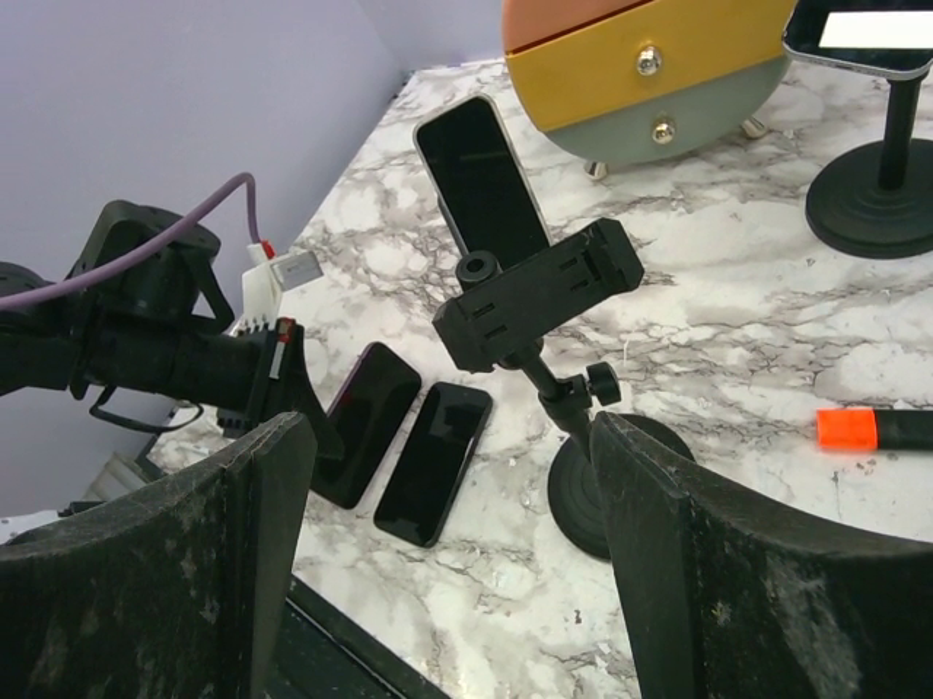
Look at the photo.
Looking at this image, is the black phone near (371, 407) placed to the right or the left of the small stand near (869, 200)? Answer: left
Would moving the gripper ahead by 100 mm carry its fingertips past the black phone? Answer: no
